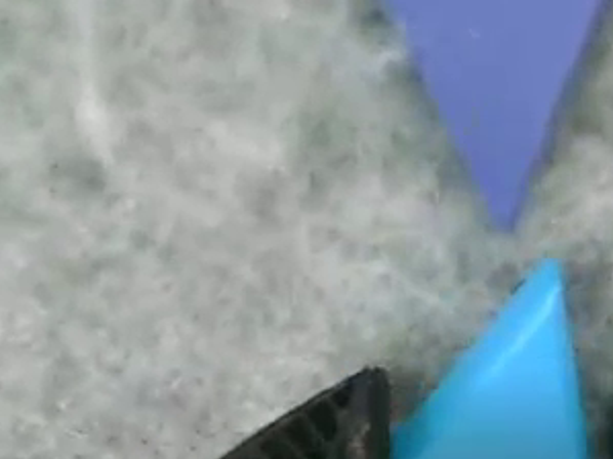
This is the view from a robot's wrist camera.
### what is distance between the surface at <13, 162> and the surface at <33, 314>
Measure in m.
Approx. 0.020 meters.

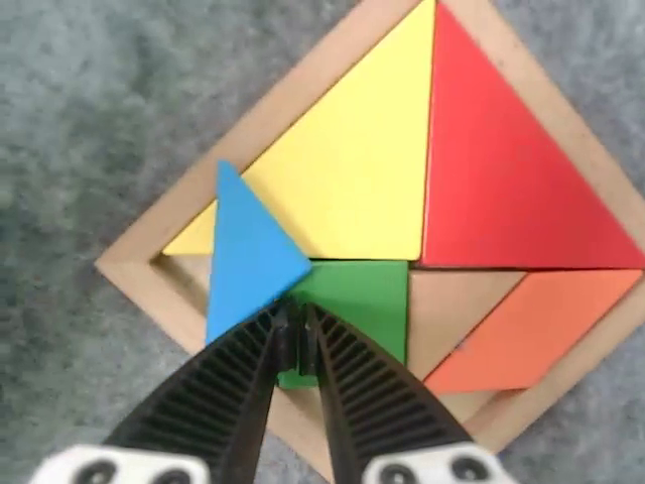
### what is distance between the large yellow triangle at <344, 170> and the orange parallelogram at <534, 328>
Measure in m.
Approx. 0.072 meters.

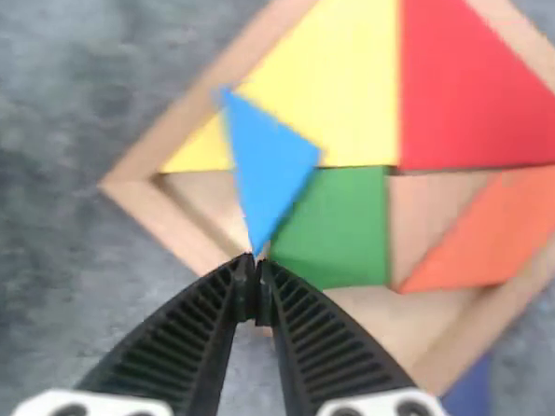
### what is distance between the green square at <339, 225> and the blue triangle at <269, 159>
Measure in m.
Approx. 0.029 meters.

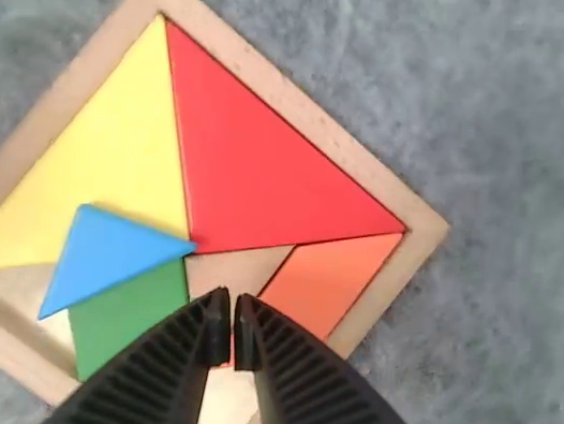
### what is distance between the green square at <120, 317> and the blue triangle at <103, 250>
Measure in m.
Approx. 0.021 meters.

